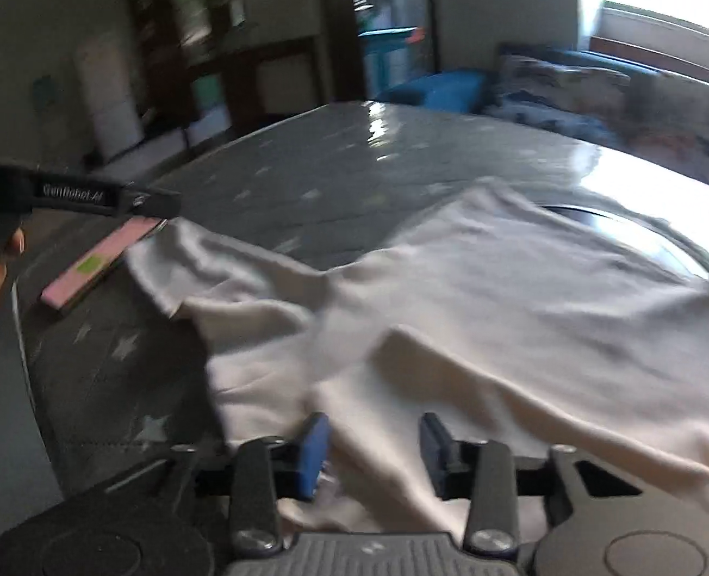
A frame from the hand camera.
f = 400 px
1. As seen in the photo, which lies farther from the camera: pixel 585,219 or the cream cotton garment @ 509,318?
Pixel 585,219.
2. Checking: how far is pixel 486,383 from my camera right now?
183 millimetres.
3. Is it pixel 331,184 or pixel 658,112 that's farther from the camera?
Pixel 658,112.
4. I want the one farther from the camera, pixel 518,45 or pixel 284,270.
Pixel 518,45.
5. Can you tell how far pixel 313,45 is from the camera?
2533 millimetres.
